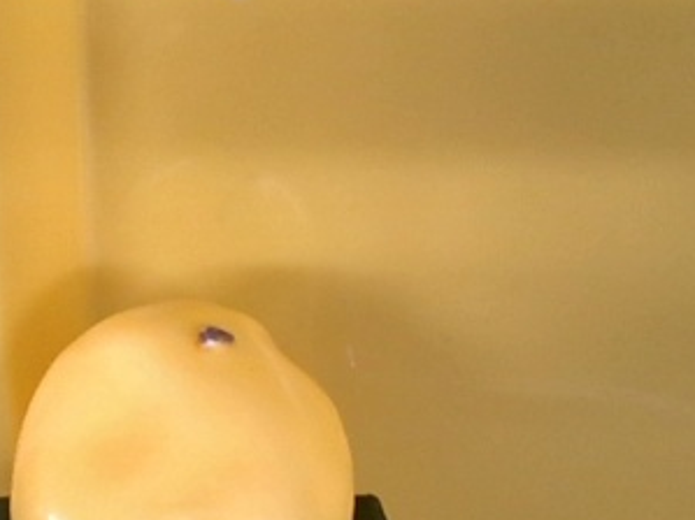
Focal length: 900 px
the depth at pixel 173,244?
0.174 meters.
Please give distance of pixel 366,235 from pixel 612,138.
0.050 meters.
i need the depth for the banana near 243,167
Banana not visible.
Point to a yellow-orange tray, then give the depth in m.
538,207, 0.180 meters
